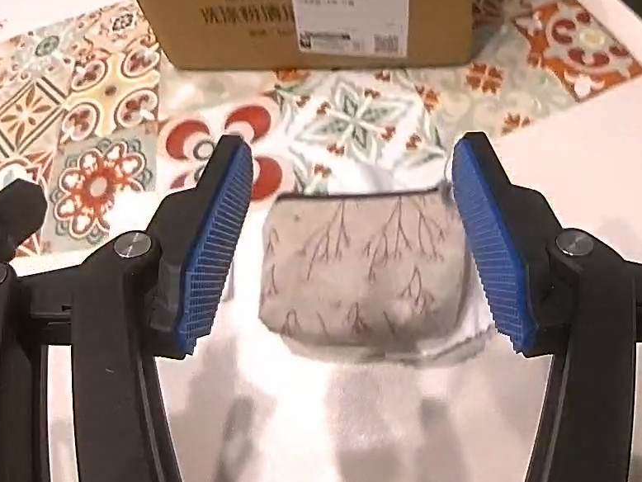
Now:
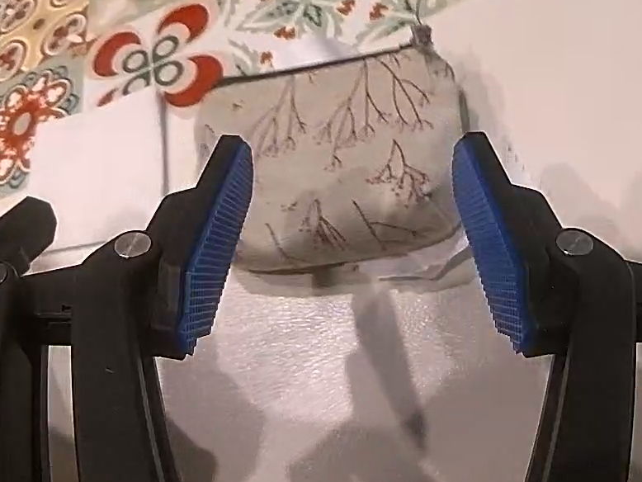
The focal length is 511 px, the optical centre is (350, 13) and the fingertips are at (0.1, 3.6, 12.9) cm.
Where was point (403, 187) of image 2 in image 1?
[417, 304]
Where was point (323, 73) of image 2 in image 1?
[367, 203]
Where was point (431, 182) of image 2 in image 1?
[437, 303]
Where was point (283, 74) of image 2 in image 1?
[336, 198]
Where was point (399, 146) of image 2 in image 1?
[418, 272]
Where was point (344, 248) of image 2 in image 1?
[373, 339]
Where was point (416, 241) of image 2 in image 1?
[423, 340]
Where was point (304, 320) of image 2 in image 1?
[336, 387]
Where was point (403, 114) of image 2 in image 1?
[424, 245]
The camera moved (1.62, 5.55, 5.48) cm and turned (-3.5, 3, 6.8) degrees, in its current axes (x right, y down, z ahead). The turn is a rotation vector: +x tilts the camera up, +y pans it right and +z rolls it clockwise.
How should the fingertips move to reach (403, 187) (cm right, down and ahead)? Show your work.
Match in image 1: (417, 304)
Lens distortion: too large to triangulate
Estimated depth: about 14.1 cm
Right of the camera: about 1.5 cm
Down from the camera: about 5.0 cm
Offset = (right, down, depth) - fingertips = (1.5, 5.0, 14.1) - (0.1, 3.6, 12.9) = (1.4, 1.4, 1.2) cm
Between the fingers? maybe
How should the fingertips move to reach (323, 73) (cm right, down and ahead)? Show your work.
Match in image 1: (367, 203)
Lens distortion: too large to triangulate
Estimated depth: about 19.2 cm
Right of the camera = (x - centre x) * depth / focal length = (323 - 350) * 19.2 / 511 = -1.0 cm
Down from the camera = (y - centre y) * depth / focal length = (73 - 13) * 19.2 / 511 = 2.3 cm
Offset = (right, down, depth) - fingertips = (-1.0, 2.3, 19.2) - (0.1, 3.6, 12.9) = (-1.1, -1.3, 6.3) cm
Between the fingers? no
